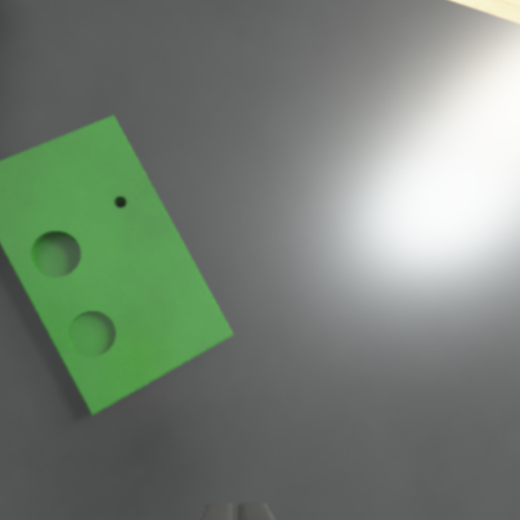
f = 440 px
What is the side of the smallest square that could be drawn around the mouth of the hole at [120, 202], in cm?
0.5 centimeters
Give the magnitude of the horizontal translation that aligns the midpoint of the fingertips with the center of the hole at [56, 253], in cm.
8.9 centimeters
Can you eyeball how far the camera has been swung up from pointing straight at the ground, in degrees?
19°
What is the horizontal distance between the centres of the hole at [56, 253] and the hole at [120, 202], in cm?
3.1 centimeters
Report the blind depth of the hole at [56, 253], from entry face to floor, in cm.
0.7 centimeters
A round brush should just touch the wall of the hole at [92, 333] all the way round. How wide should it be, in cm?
1.7 centimeters
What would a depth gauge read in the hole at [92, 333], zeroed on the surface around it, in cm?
0.4 centimeters
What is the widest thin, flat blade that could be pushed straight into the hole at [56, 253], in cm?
1.8 centimeters
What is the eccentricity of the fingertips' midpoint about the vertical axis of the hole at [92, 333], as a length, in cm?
5.7 centimeters
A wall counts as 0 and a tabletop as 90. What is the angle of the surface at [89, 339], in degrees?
90°
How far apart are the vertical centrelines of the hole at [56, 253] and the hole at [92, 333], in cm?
3.3 centimeters
